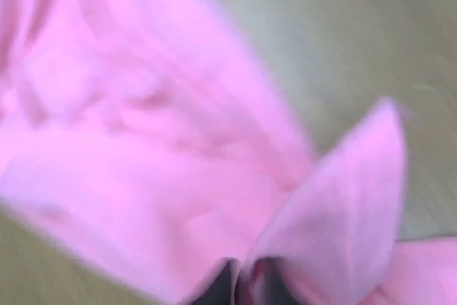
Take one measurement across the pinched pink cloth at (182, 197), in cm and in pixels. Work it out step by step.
Physical size ≈ 16.6 cm
Opposite edges: (137, 289), (252, 56)
Size in the image = √((252 - 137)² + (289 - 56)²) = 260 px
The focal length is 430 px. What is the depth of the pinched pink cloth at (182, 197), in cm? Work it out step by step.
Depth = focal length × physical size / size in the image = 430 × 16.6 / 260 = 27.5 cm
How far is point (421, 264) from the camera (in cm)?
26.2
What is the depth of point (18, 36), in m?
0.292
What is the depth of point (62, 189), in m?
0.275
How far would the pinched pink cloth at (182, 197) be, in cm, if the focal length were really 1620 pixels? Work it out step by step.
Depth = focal length × physical size / size in the image = 1620 × 16.6 / 260 = 103.4 cm
